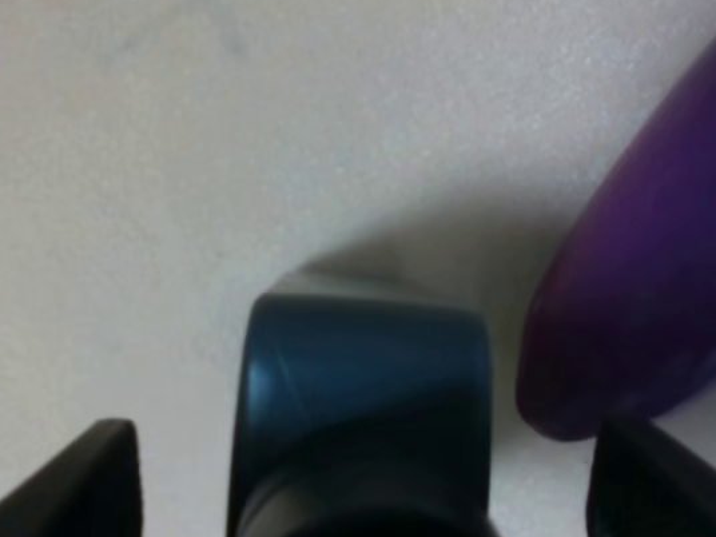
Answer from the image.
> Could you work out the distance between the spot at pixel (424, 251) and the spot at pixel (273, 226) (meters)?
Roughly 0.035 m
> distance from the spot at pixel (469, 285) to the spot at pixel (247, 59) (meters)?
Roughly 0.072 m
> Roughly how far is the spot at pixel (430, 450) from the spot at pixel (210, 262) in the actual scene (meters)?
Roughly 0.092 m
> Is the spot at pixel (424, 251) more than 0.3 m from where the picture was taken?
No
